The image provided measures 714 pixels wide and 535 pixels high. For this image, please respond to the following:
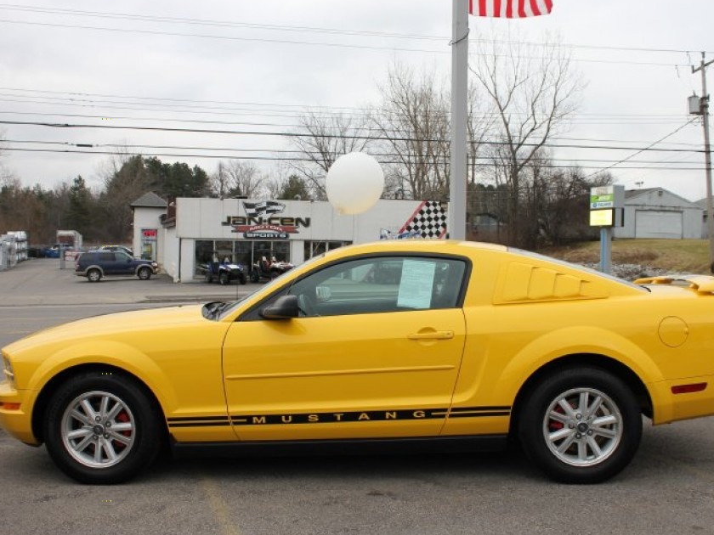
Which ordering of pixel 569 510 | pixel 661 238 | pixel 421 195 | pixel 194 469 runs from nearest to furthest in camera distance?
pixel 569 510 < pixel 194 469 < pixel 421 195 < pixel 661 238

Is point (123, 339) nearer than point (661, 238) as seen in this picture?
Yes

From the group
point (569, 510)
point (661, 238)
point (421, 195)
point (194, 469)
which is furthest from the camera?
point (661, 238)

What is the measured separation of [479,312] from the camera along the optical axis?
418 cm

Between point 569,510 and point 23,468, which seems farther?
point 23,468

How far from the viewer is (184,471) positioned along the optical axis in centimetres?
448

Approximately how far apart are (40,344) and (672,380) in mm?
3992

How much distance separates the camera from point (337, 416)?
4.10 metres

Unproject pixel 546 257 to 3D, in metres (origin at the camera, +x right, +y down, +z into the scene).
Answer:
(1.31, -0.07, 4.66)

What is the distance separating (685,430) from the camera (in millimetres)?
5392

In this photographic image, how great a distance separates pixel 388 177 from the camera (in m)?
46.3

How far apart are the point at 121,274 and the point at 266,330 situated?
3445 cm

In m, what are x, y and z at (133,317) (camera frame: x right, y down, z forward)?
(-1.55, 0.35, 4.70)

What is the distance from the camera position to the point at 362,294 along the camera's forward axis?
14.1ft

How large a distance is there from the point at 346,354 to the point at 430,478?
1007mm

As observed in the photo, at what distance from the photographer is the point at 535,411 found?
13.4 feet

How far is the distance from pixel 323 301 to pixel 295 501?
1.21 metres

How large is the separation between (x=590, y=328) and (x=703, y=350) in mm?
757

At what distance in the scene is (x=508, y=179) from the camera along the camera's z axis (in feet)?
152

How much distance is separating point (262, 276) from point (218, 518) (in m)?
29.3

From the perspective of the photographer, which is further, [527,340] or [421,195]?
[421,195]

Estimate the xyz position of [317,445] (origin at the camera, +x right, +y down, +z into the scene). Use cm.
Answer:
(-24, 110, 415)

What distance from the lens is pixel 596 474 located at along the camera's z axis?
13.5 ft
